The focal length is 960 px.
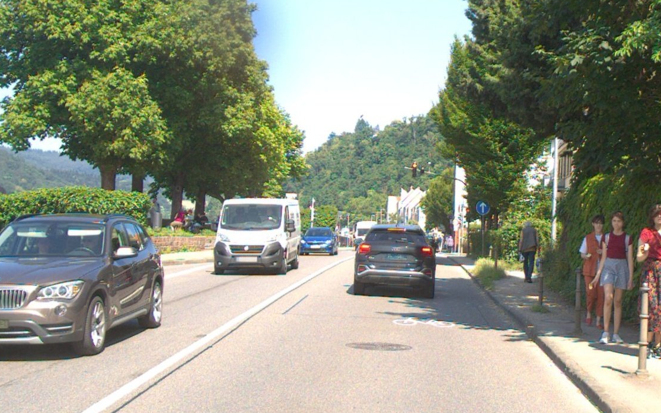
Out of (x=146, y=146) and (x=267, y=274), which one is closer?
(x=267, y=274)

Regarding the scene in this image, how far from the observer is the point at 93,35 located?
144 ft

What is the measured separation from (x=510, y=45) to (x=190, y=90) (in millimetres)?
34810

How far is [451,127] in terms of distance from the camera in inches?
1678

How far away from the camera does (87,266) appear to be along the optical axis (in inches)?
436

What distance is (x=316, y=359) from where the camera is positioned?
10.6 m

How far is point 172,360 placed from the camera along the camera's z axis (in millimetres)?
10246

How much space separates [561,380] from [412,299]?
32.4ft

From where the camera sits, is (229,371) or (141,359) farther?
(141,359)

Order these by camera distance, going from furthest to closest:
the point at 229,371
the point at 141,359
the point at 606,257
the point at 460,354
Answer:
the point at 606,257 → the point at 460,354 → the point at 141,359 → the point at 229,371

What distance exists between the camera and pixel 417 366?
33.6 feet

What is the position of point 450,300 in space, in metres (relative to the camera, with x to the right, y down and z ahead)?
(2.48, 1.85, 19.68)

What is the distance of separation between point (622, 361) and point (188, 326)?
6169 mm

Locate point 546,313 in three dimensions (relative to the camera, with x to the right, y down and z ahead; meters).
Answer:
(3.67, 1.75, 16.05)

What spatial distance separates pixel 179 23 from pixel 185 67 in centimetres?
579

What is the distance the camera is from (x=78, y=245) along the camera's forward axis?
13.6 meters

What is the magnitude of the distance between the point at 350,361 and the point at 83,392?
10.3 feet

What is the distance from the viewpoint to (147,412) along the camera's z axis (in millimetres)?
7466

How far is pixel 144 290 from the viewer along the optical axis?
42.1 feet

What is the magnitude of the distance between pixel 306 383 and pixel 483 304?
1045 centimetres

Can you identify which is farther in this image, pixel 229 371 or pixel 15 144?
pixel 15 144

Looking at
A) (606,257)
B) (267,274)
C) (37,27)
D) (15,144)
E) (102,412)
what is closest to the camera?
(102,412)

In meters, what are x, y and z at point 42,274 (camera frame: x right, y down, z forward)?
(-3.11, 0.71, 10.64)
